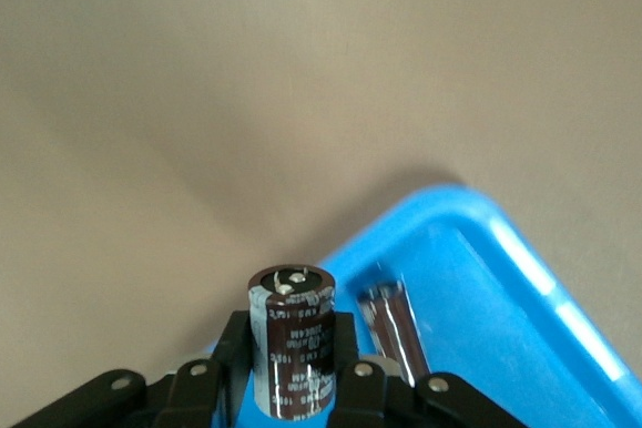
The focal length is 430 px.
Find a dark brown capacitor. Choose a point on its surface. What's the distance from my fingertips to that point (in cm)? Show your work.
Where the fingertips would meet: at (291, 352), depth ~ 16.4 cm
Dark brown capacitor: at (292, 346), depth ~ 13.9 cm
Forward = object depth - fingertip depth = 13.9 - 16.4 = -2.5 cm
Right of the fingertips ~ 0.2 cm
Down from the fingertips ~ -1.2 cm
Distance = sqrt(forward**2 + right**2 + down**2) = sqrt((-2.5)**2 + 0.2**2 + (-1.2)**2) = 2.8 cm
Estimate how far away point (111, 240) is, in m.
0.284
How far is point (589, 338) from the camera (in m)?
0.223
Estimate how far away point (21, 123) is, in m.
0.281
